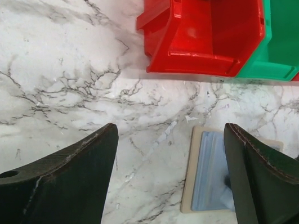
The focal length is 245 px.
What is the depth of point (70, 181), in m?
0.083
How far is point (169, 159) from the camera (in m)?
0.281
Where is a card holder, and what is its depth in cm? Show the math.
Location: (208, 172)
Opposite edges: (204, 127), (207, 211)
Size in the image = sqrt((207 - 204)^2 + (211 - 127)^2) = 84 px
True size ≈ 10.6 cm
Distance = focal length * true size / size in the image = 245 * 10.6 / 84 = 30.9 cm
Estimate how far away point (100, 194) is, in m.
0.113
